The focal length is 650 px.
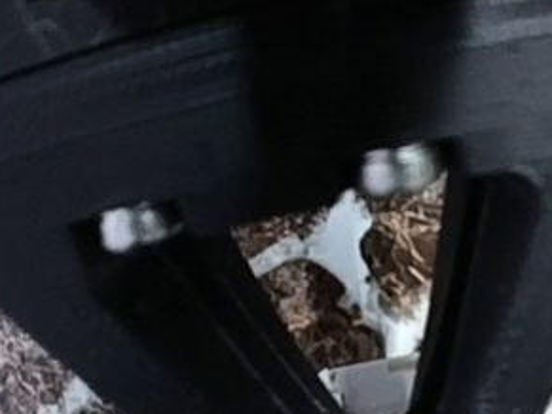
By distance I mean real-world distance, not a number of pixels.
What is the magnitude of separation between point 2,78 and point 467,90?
0.104ft

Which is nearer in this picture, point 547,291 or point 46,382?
point 547,291

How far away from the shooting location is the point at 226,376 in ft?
0.21

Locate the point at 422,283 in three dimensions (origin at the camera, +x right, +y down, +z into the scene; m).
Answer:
(0.030, 0.016, 0.133)

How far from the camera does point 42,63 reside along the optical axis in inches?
1.66

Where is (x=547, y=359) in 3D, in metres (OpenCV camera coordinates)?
(0.024, 0.014, 0.054)

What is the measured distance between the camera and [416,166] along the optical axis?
1.77 inches

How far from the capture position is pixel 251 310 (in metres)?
0.08

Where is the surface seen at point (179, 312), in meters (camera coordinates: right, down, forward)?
(-0.009, 0.010, 0.061)

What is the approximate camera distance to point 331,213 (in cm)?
14.5

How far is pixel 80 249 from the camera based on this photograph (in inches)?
1.95

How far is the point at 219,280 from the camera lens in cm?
7.9

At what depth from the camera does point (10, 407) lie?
13.8 centimetres

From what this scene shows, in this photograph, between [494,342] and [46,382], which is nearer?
[494,342]

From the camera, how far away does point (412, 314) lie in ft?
0.43

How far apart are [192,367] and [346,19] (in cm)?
3.5

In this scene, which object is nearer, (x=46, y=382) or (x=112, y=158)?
(x=112, y=158)
